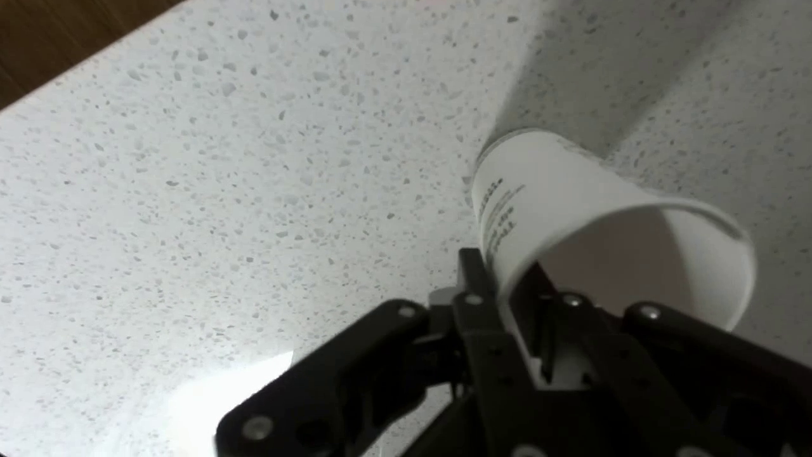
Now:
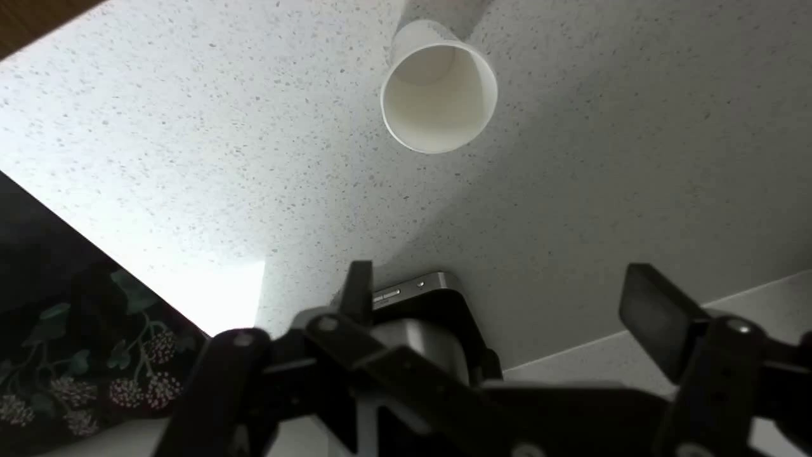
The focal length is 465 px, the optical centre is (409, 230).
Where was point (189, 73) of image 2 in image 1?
[137, 224]
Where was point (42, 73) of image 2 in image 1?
out of view
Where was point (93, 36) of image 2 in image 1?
out of view
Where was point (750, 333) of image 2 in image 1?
on the gripper
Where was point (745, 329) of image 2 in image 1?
on the gripper
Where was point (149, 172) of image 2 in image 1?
[84, 361]
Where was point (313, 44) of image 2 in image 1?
[342, 176]
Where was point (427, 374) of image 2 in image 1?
on the gripper
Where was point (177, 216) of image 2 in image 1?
[132, 417]
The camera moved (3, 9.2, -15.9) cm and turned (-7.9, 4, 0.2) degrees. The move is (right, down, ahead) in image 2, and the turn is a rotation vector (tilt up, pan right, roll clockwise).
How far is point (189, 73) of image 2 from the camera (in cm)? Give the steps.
Match in image 1: (137, 224)
Lens distortion: small
Without the rotation = (137, 224) rotated by (7.9, -4, -0.2) degrees = (88, 159)
Disparity in x = 88 - 189 = -101 px
Pixels from centre = 88 - 409 = -321 px
Depth = (focal length × move right - pixels from centre × move ahead) / disparity = (465 × 3 - (-321) × (-15.9)) / (-101) = (1395 - 5103.9) / (-101) = -3708.9 / (-101) = 36.7 cm
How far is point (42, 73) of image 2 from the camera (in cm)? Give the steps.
Match in image 1: out of view, so can't triangulate
Depth by eye ≈ 35.5 cm
